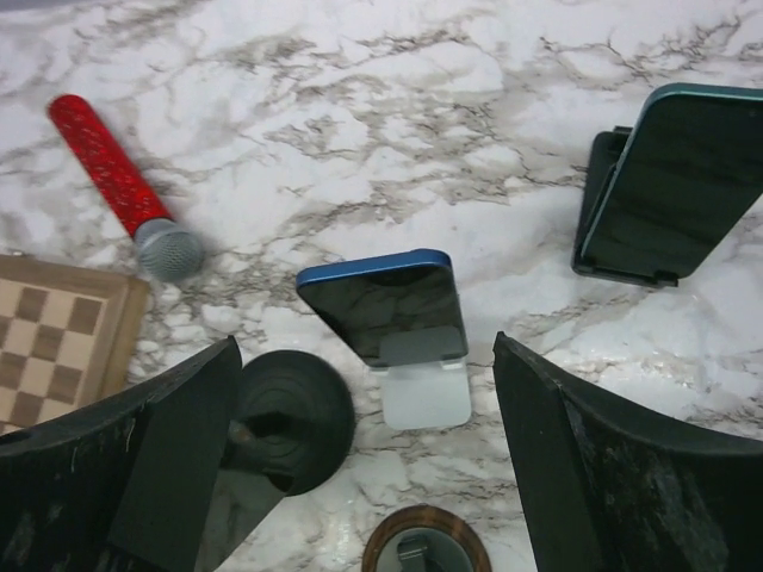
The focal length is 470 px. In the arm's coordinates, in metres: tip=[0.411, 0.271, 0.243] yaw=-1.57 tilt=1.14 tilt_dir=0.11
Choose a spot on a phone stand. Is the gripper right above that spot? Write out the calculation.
Phone stand: at (425, 393)
Going straight down, the gripper lands at: (441, 384)
Offset right in the image ≈ -0.013 m
Offset up in the image ≈ -0.007 m
Image right, in the arm's axes = (cos(yaw), sin(yaw)) = (cos(-1.57), sin(-1.57)) = (0.001, -1.000)
Image up, in the arm's axes = (-sin(yaw), cos(yaw)) = (1.000, 0.001)
Move = offset right × image right + offset up × image up = -0.013 × (0.001, -1.000) + (-0.007) × (1.000, 0.001) = (-0.007, 0.013) m
Goal = tip + move = (0.411, 0.271) + (-0.007, 0.013) = (0.404, 0.284) m
Length of the move = √((-0.007)² + 0.013²) = 0.015 m
Lined up (within 0.02 m)? 0.015 < 0.02, so yes
